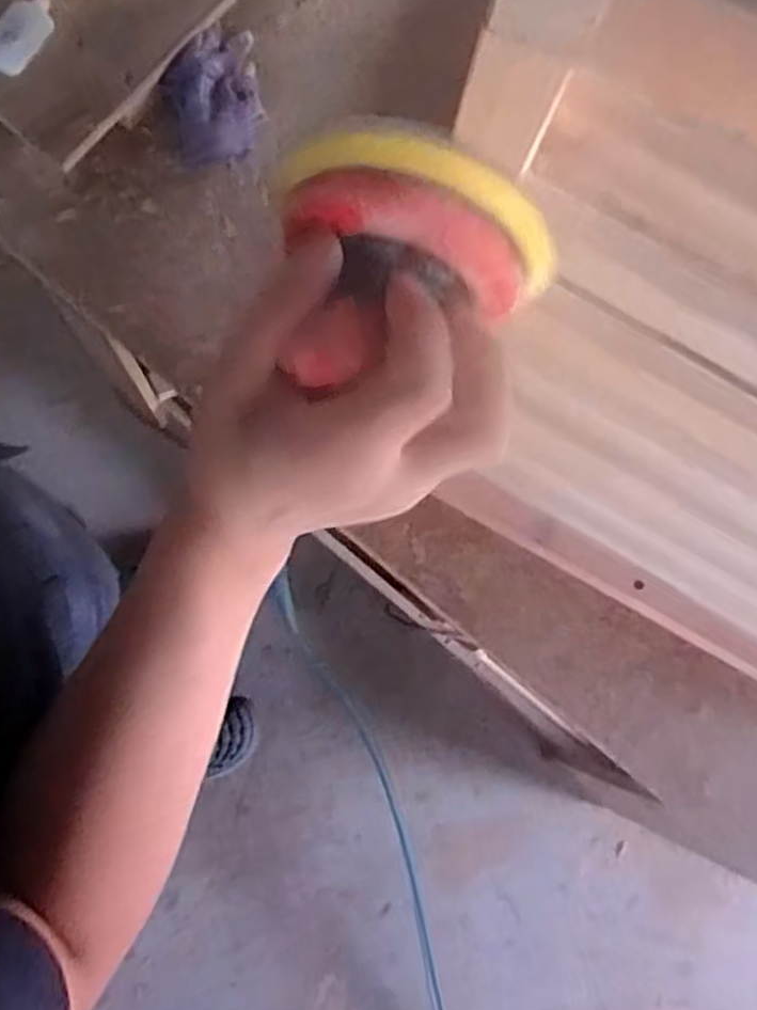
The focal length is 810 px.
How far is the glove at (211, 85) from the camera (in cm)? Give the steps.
Edges: (214, 24), (214, 163)
Real size: about 13.9 cm
Apparent size = 163 - 24 = 139 px
Depth = focal length * real size / apparent size = 810 * 13.9 / 139 = 81.0 cm
